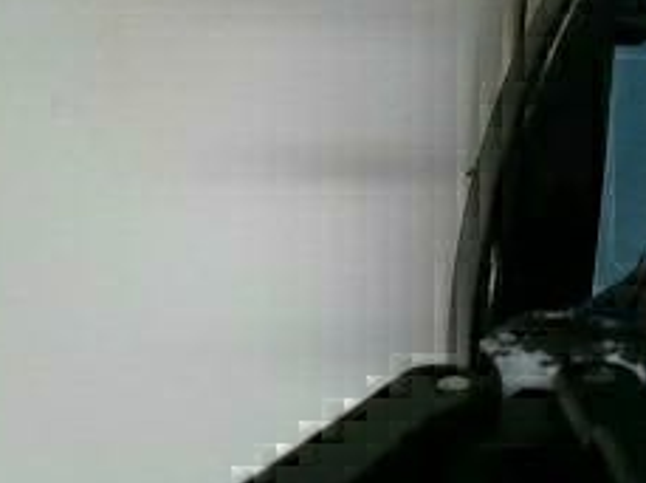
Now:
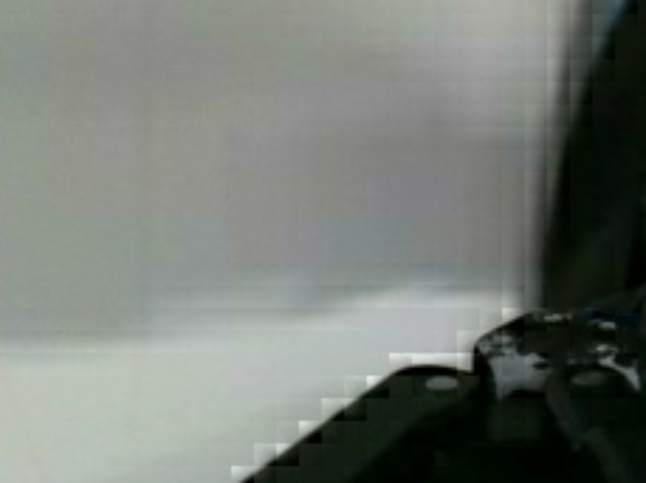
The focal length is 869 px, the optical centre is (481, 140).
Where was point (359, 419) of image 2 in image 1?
on the gripper
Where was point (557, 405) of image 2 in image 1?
on the gripper
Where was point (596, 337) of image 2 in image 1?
on the gripper
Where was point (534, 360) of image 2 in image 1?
on the gripper
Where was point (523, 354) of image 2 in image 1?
on the gripper
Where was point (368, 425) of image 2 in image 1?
on the gripper
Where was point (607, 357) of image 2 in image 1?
on the gripper
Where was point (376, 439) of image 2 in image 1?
on the gripper
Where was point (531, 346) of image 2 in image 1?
on the gripper
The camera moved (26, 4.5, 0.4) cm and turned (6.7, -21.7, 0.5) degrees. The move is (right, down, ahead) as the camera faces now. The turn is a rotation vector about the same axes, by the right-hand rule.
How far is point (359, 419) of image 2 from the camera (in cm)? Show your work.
Match in image 1: it moves with the camera, so can't triangulate
Estimated depth: about 10.1 cm
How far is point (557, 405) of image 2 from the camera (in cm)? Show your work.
Match in image 1: it moves with the camera, so can't triangulate
Estimated depth: about 10.1 cm
